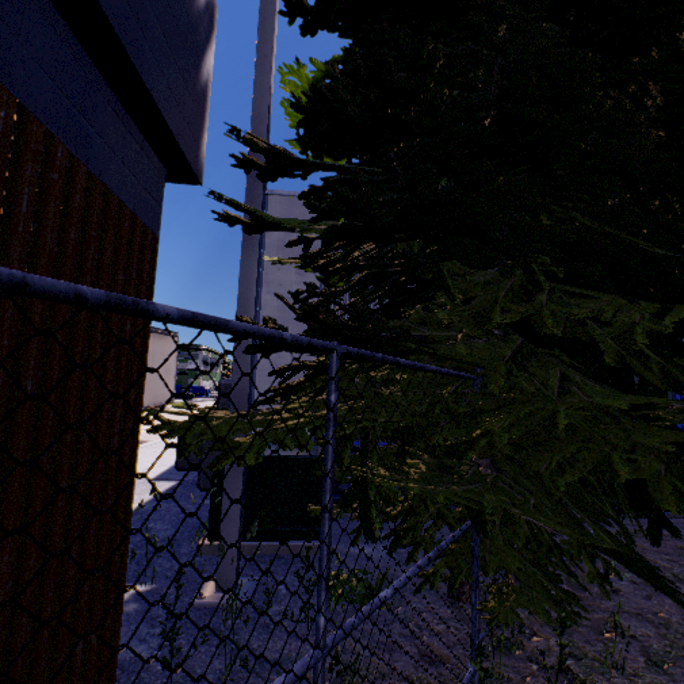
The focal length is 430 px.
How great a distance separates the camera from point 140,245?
283cm

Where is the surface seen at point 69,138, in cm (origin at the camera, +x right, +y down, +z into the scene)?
(-120, -90, 204)

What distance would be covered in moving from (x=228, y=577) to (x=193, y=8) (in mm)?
4504

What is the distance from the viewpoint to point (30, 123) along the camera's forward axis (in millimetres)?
1786

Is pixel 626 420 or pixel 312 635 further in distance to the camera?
pixel 312 635

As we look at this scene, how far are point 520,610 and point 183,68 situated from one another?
5.13 meters

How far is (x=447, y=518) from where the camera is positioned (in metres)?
3.63

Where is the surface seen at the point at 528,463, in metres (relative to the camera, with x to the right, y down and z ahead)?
(1.07, 0.70, 2.39)

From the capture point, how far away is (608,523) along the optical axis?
7.33 ft

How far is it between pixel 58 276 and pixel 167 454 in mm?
10979

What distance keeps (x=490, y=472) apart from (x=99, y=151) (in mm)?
2551

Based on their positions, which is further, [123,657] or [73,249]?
[123,657]

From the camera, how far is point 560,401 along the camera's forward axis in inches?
101

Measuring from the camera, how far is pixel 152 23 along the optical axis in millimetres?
2364

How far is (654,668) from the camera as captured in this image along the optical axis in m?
3.11

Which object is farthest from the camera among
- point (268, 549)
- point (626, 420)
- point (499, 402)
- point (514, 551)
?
point (268, 549)

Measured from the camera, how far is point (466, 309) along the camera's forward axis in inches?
124

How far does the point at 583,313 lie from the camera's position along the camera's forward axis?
8.89 ft

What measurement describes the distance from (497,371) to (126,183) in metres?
2.49

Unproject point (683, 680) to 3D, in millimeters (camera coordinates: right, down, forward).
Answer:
(2512, 2488, 2972)

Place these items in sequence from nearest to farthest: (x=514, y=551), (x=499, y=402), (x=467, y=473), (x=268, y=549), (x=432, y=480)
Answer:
(x=432, y=480), (x=467, y=473), (x=499, y=402), (x=514, y=551), (x=268, y=549)

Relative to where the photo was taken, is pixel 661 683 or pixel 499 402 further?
pixel 661 683

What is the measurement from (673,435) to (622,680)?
6.45 feet
